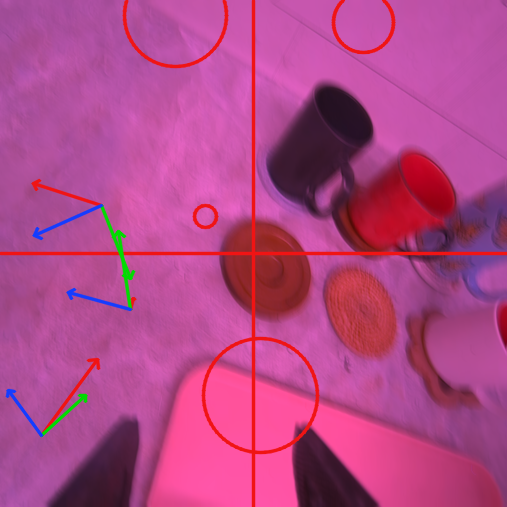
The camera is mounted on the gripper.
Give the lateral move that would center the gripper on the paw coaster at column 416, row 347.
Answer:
right by 259 mm
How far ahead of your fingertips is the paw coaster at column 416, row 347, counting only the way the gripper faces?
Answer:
approx. 217 mm
